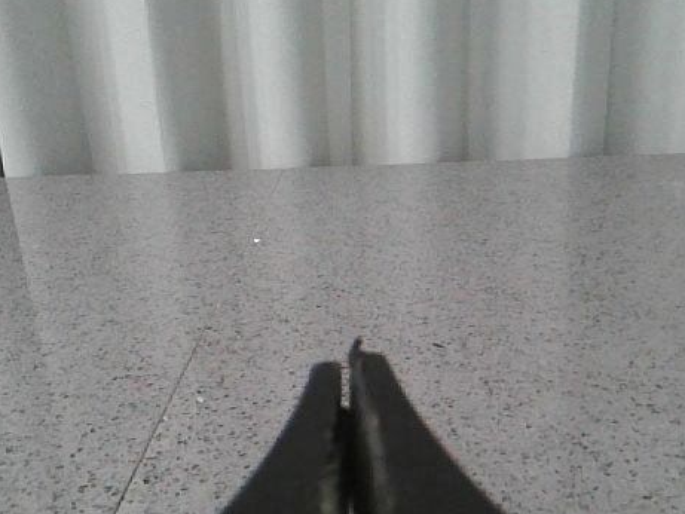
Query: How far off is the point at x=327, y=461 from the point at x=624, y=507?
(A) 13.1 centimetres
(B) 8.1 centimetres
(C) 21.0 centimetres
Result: C
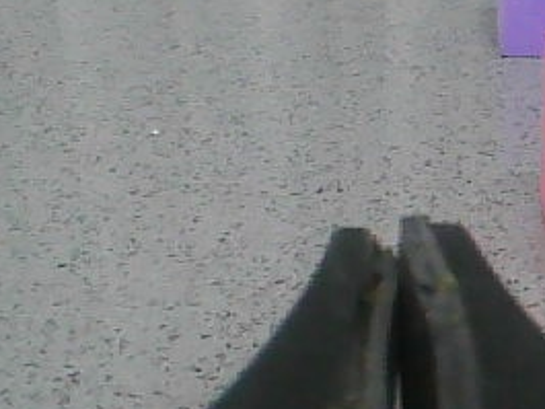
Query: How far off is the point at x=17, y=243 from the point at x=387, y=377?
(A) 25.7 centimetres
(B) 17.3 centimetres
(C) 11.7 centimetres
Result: A
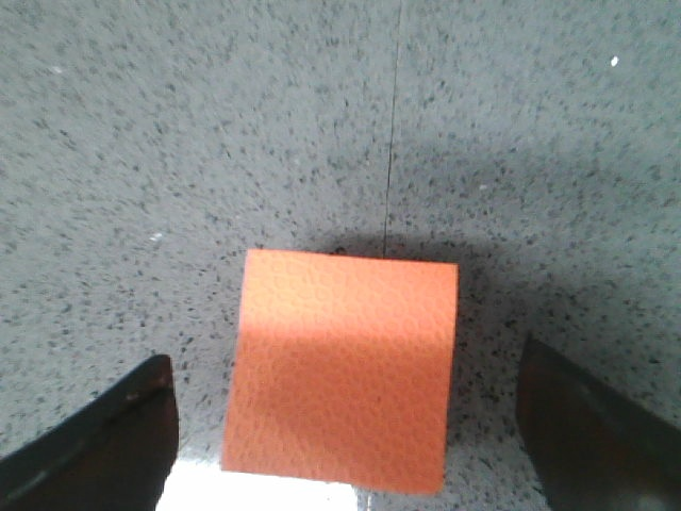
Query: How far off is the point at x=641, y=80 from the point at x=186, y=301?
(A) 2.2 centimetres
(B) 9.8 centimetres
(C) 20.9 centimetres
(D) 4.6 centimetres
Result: C
